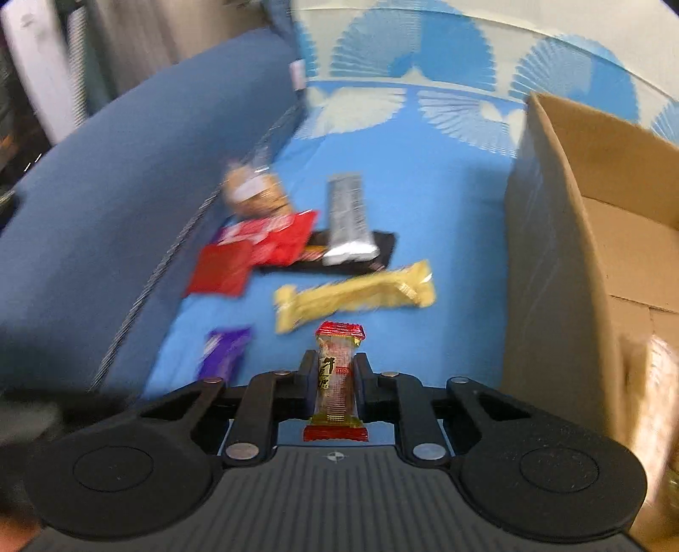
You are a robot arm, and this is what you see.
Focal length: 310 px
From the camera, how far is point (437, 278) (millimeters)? 256 mm.
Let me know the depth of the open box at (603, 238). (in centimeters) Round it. 22 cm.
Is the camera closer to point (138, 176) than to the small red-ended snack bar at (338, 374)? No.
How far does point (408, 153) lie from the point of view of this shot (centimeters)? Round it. 38 cm.
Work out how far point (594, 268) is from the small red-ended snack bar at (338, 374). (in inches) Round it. 5 in.
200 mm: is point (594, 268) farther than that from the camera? No.
